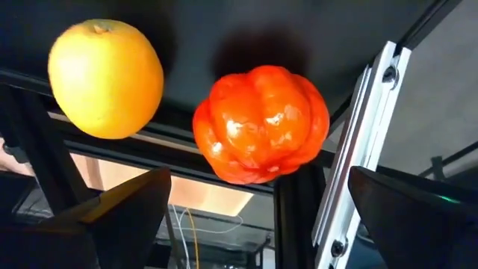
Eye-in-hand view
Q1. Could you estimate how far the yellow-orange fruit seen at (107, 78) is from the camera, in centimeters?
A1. 12.3 cm

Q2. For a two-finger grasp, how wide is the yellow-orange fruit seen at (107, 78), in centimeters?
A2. 6.1 cm

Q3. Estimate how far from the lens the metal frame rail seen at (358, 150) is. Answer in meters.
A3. 0.143 m

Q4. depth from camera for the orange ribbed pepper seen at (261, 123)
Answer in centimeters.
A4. 12.7 cm

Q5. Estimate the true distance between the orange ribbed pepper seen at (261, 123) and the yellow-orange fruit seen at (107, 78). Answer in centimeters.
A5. 8.3 cm

